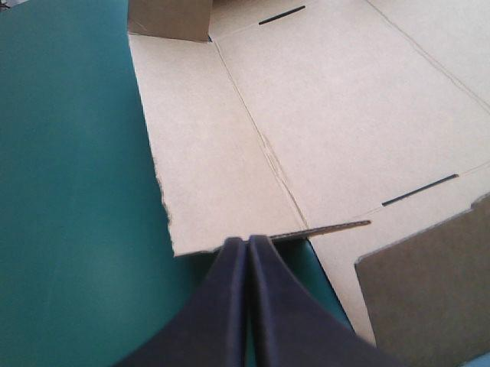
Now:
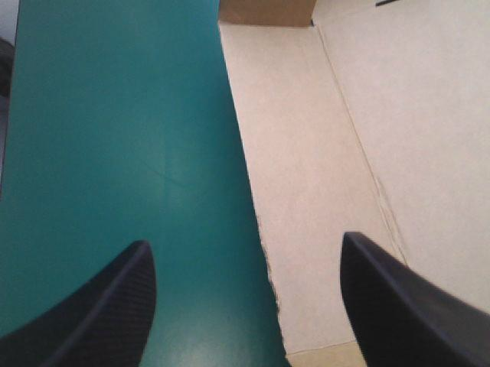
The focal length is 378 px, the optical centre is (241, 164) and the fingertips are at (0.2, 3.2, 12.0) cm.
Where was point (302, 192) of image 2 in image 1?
[196, 142]
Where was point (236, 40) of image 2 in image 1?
[142, 44]
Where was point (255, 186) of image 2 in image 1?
[152, 137]
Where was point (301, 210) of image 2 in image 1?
[194, 154]
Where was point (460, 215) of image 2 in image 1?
[328, 149]
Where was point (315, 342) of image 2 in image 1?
[203, 244]
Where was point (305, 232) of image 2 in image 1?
[197, 169]
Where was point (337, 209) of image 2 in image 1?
[227, 154]
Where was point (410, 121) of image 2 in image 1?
[287, 93]
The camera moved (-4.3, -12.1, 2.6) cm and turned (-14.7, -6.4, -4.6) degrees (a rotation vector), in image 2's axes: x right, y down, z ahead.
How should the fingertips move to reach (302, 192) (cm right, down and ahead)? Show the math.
Same point in image 1: (196, 142)
Lens distortion: small
With the camera's turn undone = (196, 142) rotated by (14.7, 6.4, 4.6) degrees = (243, 39)
Parallax in y = 39 - 192 = -153 px
Pixels from centre = 39 - 164 = -125 px
Depth = (focal length · move down - pixels from centre · move ahead) / parallax = (378 · (-12.1) - (-125) · 2.6) / (-153) = (-4573.8 - (-325)) / (-153) = -4248.8 / (-153) = 27.8 cm
Right of the camera = (x - centre x) · depth / focal length = (302 - 241) · 27.8 / 378 = 4.5 cm
Down from the camera = (y - centre y) · depth / focal length = (192 - 164) · 27.8 / 378 = 2.1 cm
Offset = (right, down, depth) - fingertips = (4.5, 2.1, 27.8) - (0.2, 3.2, 12.0) = (4.3, -1.1, 15.8) cm
If I closed now, would that point be between the fingertips? no
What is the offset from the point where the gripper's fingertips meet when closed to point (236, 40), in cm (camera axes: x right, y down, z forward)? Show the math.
Same point in image 1: (142, 44)
Lens distortion: small
With the camera's turn undone = (142, 44) rotated by (14.7, 6.4, 4.6) degrees = (192, -78)
Parallax in y = -78 - 40 = -118 px
Pixels from centre = -78 - 164 = -242 px
Depth = (focal length · move down - pixels from centre · move ahead) / parallax = (378 · (-12.1) - (-242) · 2.6) / (-118) = (-4573.8 - (-629.2)) / (-118) = -3944.6 / (-118) = 33.4 cm
Right of the camera = (x - centre x) · depth / focal length = (236 - 241) · 33.4 / 378 = -0.4 cm
Down from the camera = (y - centre y) · depth / focal length = (40 - 164) · 33.4 / 378 = -11.0 cm
Offset = (right, down, depth) - fingertips = (-0.4, -11.0, 33.4) - (0.2, 3.2, 12.0) = (-0.6, -14.2, 21.4) cm
If I closed now, would that point be between the fingertips? no
